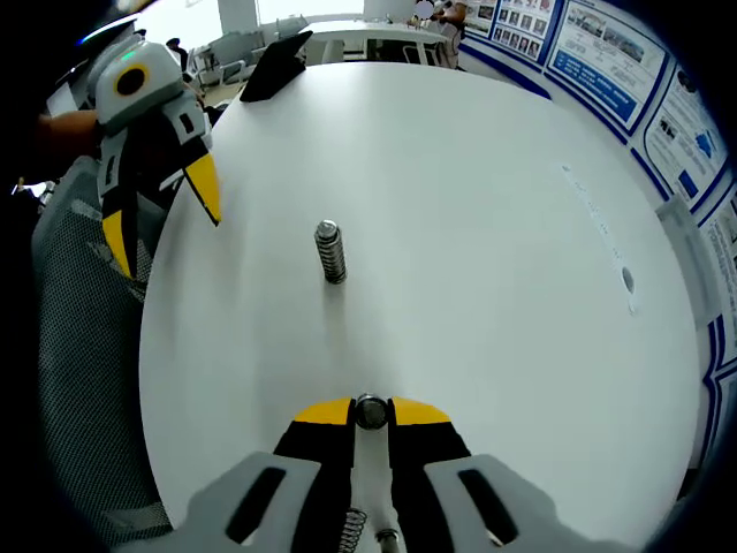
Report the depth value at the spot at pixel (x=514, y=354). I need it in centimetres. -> 15.9
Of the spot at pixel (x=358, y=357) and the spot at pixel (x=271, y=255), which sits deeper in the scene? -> spot at pixel (x=271, y=255)
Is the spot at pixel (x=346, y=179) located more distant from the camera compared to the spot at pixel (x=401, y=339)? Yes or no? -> Yes
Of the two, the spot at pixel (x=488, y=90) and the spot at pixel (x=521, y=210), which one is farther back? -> spot at pixel (x=488, y=90)
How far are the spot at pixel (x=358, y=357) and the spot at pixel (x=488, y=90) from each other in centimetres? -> 65.6
